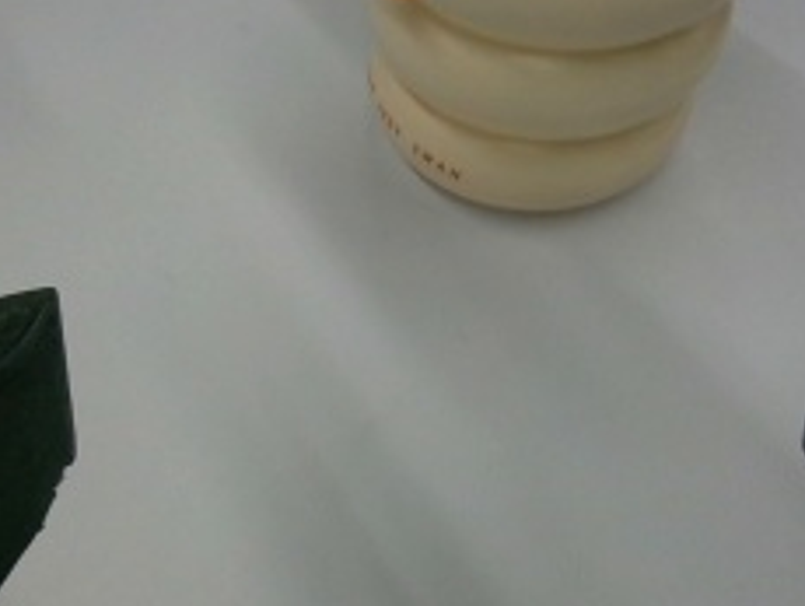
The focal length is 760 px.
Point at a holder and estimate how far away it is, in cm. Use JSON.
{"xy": [572, 15], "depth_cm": 16.8}
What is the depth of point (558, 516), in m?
0.190
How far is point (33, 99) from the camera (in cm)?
27.4
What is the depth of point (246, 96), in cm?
27.1
